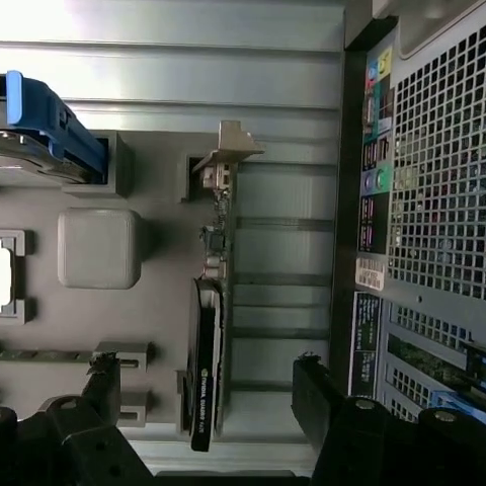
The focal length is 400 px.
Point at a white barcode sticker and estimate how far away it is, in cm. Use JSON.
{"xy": [371, 275], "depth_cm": 25.0}
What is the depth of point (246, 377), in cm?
29.3
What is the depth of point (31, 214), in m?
0.280
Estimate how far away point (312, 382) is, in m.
0.123
